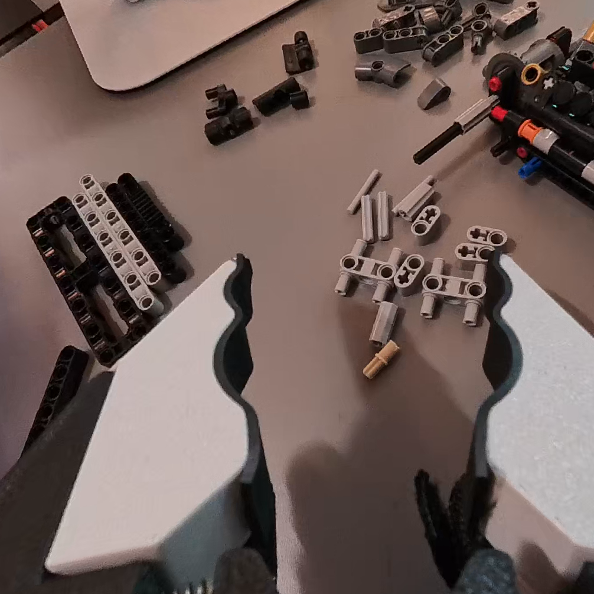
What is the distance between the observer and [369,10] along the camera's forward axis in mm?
270

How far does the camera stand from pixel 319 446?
0.545 feet

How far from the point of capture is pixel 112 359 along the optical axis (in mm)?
203

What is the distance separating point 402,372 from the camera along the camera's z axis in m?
0.168

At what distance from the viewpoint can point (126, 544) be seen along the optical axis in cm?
6.5

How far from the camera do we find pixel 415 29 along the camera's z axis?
24.0cm

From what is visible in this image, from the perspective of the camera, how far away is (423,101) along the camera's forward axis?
22.1cm

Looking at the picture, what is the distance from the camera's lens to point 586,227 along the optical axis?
16.9cm

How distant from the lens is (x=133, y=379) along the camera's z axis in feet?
0.306
